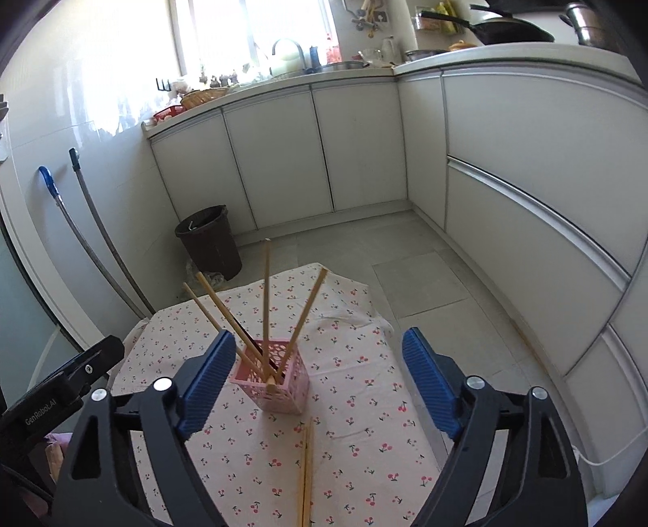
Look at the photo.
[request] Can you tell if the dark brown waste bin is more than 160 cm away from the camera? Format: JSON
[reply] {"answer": false}
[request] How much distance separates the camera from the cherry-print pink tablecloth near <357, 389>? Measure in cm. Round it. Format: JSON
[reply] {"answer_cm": 34}
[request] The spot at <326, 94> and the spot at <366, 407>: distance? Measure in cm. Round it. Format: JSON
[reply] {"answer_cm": 113}
